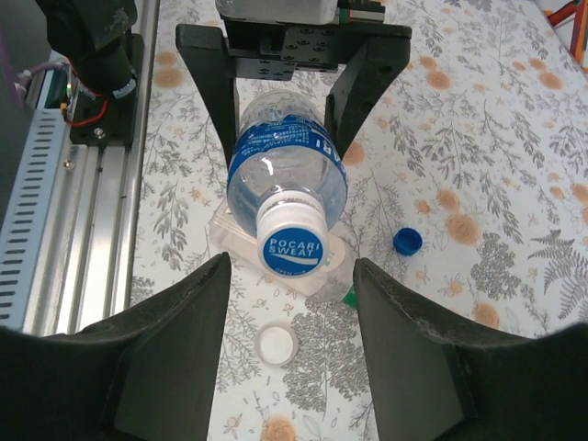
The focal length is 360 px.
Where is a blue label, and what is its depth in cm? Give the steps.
Position in the image: (292, 250)
Edges: (263, 252), (322, 252)
Apparent span = 322 − 263 = 59 px
True span ≈ 2.4 cm
Distance = focal length × true span / apparent span = 360 × 2.4 / 59 = 14.6 cm
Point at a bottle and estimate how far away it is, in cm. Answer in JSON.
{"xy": [287, 187], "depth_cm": 16.3}
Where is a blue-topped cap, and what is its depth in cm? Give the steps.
Position in the image: (407, 243)
Edges: (397, 231), (417, 251)
Apparent span = √((417 − 397)² + (251 − 231)²) = 28 px
True span ≈ 3.1 cm
Distance = focal length × true span / apparent span = 360 × 3.1 / 28 = 39.9 cm
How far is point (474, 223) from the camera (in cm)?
44.5
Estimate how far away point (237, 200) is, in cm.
17.9
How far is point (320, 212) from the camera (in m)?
0.153
